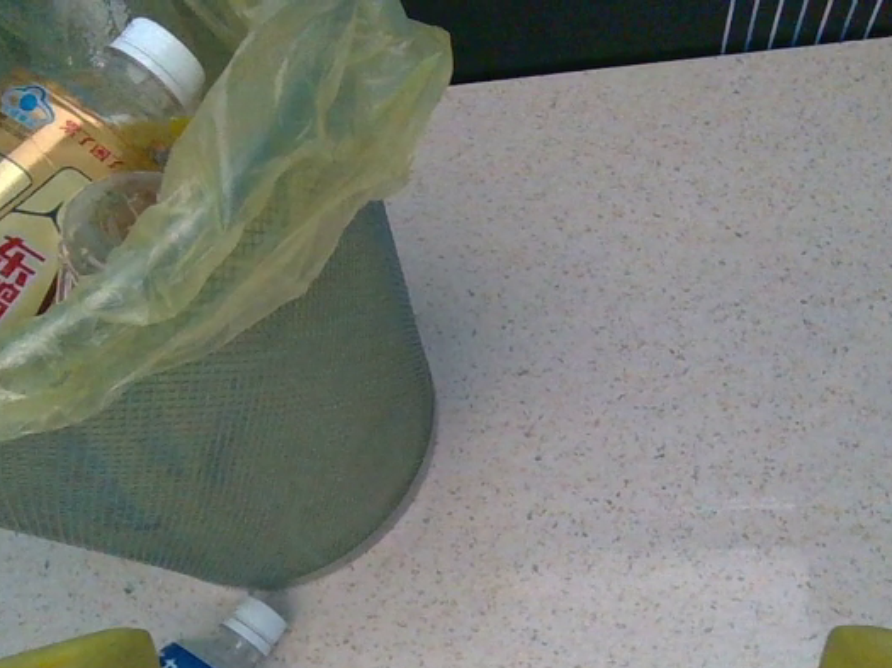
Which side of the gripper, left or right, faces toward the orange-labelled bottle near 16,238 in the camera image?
left
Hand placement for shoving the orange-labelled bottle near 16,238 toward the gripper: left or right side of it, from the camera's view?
left
